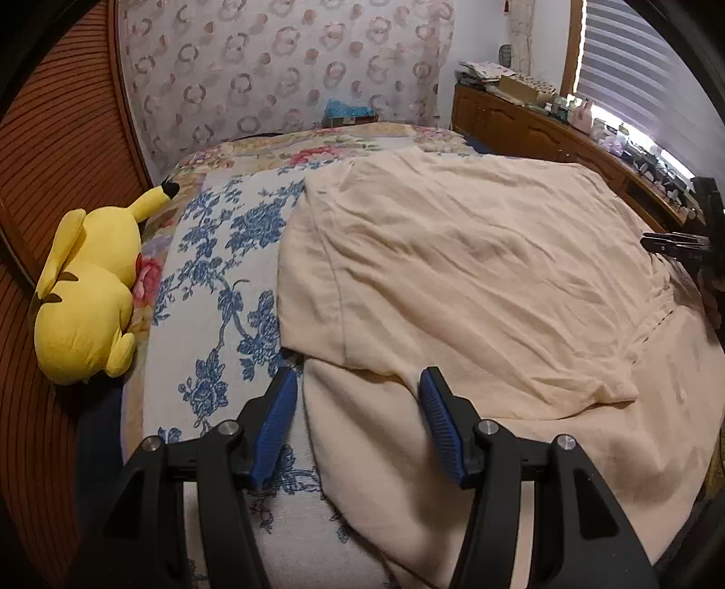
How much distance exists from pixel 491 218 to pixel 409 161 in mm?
102

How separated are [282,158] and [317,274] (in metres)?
0.999

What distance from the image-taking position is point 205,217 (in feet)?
0.725

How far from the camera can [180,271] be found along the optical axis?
0.178 m

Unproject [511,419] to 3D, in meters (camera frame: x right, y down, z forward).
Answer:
(0.072, 0.056, 0.109)

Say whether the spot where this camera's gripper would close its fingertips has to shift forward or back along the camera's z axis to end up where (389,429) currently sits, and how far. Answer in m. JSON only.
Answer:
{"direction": "back", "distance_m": 0.025}

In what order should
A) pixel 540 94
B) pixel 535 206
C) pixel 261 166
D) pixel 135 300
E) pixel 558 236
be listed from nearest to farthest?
pixel 558 236 → pixel 535 206 → pixel 135 300 → pixel 261 166 → pixel 540 94

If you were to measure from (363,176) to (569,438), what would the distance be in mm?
235

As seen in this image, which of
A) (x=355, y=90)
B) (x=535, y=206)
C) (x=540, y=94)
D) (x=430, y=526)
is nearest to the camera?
(x=430, y=526)

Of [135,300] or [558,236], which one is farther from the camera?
[135,300]

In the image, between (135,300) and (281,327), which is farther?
(135,300)

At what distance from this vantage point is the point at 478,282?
0.160 meters

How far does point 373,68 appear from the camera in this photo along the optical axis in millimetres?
1433

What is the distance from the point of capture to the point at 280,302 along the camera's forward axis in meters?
0.153

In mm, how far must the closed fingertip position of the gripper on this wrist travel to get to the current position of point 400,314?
36

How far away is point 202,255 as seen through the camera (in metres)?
0.188

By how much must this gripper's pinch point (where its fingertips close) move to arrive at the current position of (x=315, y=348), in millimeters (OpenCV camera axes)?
(-21, -12, 2)

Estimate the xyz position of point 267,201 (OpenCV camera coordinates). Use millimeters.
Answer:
(-84, -91, 233)

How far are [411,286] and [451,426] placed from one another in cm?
8.7

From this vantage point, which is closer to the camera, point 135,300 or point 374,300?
point 374,300

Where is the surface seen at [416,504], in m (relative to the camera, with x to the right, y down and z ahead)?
(0.023, 0.082, 0.089)

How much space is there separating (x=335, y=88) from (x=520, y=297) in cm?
199.4

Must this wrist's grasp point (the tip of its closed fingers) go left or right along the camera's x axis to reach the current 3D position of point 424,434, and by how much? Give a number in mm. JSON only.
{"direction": "right", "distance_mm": 27}

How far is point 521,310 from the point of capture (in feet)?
0.487

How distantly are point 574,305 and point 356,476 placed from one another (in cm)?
17.1

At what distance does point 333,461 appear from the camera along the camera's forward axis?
0.331 feet

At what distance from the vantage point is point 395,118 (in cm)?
174.6
